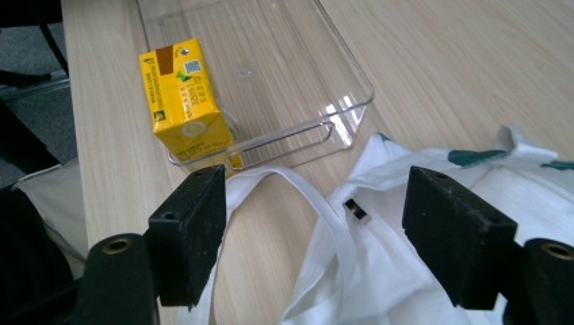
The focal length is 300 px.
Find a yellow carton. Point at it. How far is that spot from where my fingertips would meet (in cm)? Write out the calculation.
Where the fingertips would meet: pixel (310, 179), depth ≈ 11.2 cm
Yellow carton: pixel (188, 119), depth ≈ 17.0 cm
Forward = object depth − fingertip depth = 17.0 − 11.2 = 5.8 cm
Right of the fingertips ≈ -6.5 cm
Down from the fingertips ≈ -3.1 cm
Distance = √(forward² + right² + down²) = √(5.8² + (-6.5)² + (-3.1)²) = 9.2 cm
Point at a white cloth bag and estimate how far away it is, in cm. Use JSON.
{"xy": [367, 283], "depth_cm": 20.7}
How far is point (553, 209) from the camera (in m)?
0.212
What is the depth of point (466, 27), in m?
0.342
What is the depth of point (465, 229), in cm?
7.0
